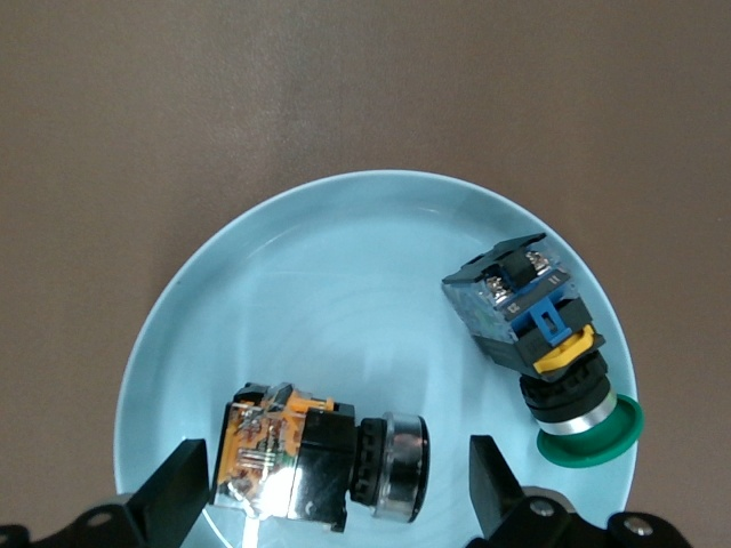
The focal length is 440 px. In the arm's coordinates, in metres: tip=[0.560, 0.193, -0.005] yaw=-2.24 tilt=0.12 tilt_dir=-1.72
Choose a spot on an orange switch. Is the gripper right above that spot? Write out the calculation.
Orange switch: pixel (326, 466)
Going straight down, the gripper lands at: (341, 446)
Gap right in the image ≈ -0.005 m
Gap up in the image ≈ 0.006 m, after correcting for the viewing angle (in raw pixels, the point is below the landing spot)
Image right, in the arm's axes = (cos(yaw), sin(yaw)) = (cos(-2.24), sin(-2.24)) = (-0.620, -0.784)
Image up, in the arm's axes = (-sin(yaw), cos(yaw)) = (0.784, -0.620)
Move = gap right · image right + gap up · image up = -0.005 · (-0.620, -0.784) + 0.006 · (0.784, -0.620) = (0.008, 0.000) m
Target = tip + move = (0.560, 0.193) + (0.008, 0.000) = (0.568, 0.193) m
Length of the move = √(0.008² + 0.000²) = 0.008 m
Lined up (within 0.02 m)? 0.008 < 0.02, so yes
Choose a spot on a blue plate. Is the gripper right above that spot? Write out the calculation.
Blue plate: pixel (343, 228)
Going straight down, the gripper lands at: (341, 446)
Gap right in the image ≈ 0.003 m
Gap up in the image ≈ 0.082 m
Image right, in the arm's axes = (cos(yaw), sin(yaw)) = (cos(-2.24), sin(-2.24)) = (-0.620, -0.784)
Image up, in the arm's axes = (-sin(yaw), cos(yaw)) = (0.784, -0.620)
Move = gap right · image right + gap up · image up = 0.003 · (-0.620, -0.784) + 0.082 · (0.784, -0.620) = (0.062, -0.053) m
Target = tip + move = (0.560, 0.193) + (0.062, -0.053) = (0.622, 0.140) m
Length of the move = √(0.062² + (-0.053)²) = 0.082 m
Lined up (within 0.02 m)? 0.082 ≥ 0.02, so no
